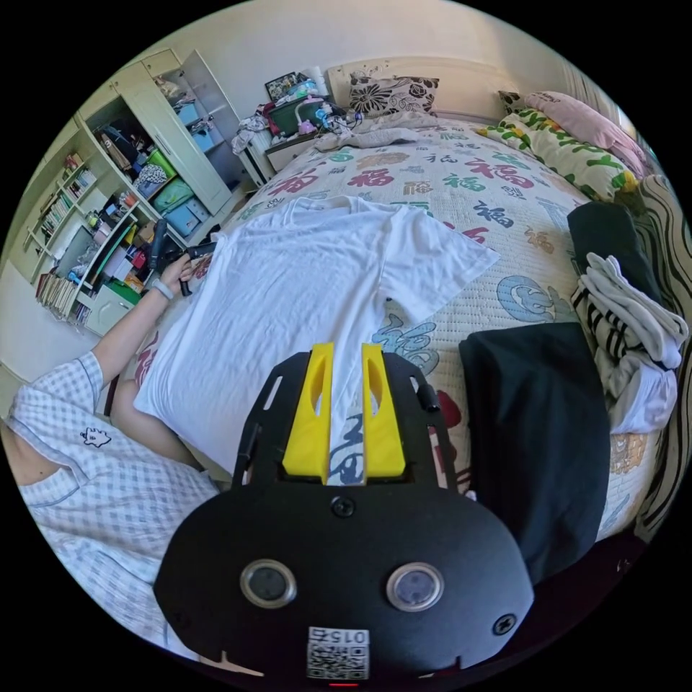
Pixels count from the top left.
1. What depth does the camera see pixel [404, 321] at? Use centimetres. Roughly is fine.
26 cm
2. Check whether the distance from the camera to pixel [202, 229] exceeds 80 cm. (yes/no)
yes
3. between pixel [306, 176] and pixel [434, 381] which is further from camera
pixel [306, 176]
